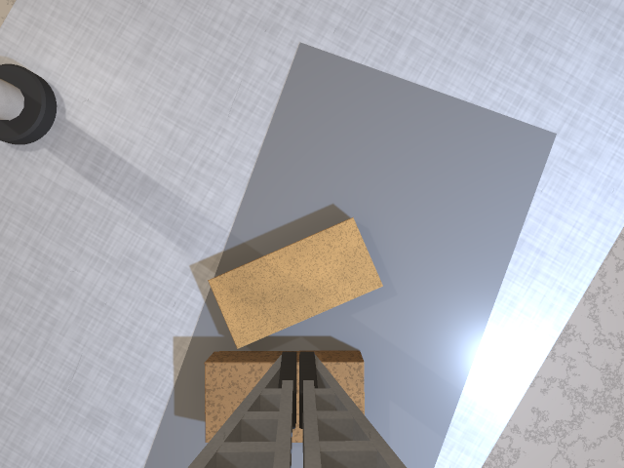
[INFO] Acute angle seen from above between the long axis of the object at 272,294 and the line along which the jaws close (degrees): 24
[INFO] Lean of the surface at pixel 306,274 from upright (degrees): 90
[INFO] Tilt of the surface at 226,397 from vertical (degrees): 90
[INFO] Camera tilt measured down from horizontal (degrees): 89
